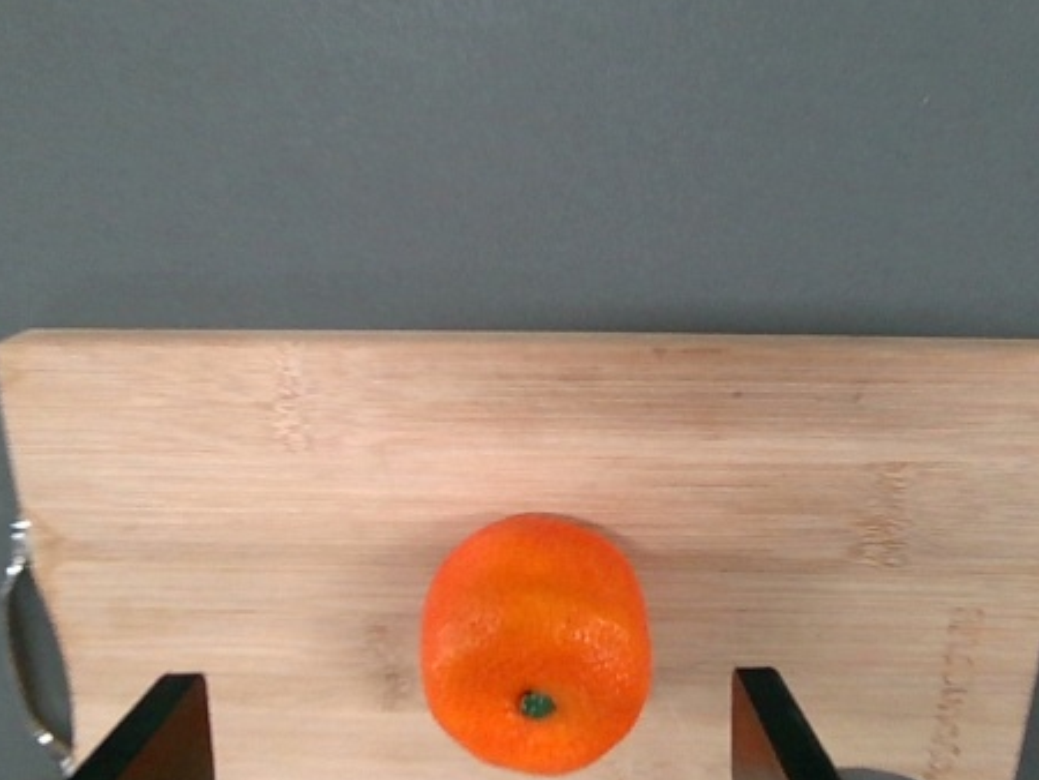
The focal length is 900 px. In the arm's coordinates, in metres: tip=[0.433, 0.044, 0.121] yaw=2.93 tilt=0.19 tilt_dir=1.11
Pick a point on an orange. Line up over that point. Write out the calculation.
Orange: at (536, 651)
Spot straight below the gripper: (515, 487)
Gap right in the picture ≈ 0.009 m
Gap up in the picture ≈ -0.024 m
Picture right, in the arm's axes = (cos(yaw), sin(yaw)) = (cos(2.93), sin(2.93)) = (-0.978, 0.210)
Picture up, in the arm's axes = (-sin(yaw), cos(yaw)) = (-0.210, -0.978)
Move = gap right × picture right + gap up × picture up = 0.009 × (-0.978, 0.210) + (-0.024) × (-0.210, -0.978) = (-0.004, 0.025) m
New position = tip + move = (0.433, 0.044) + (-0.004, 0.025) = (0.429, 0.069) m
Length of the move = √((-0.004)² + 0.025²) = 0.025 m
Lined up before the move (within 0.02 m)? 0.025 ≥ 0.02, so no
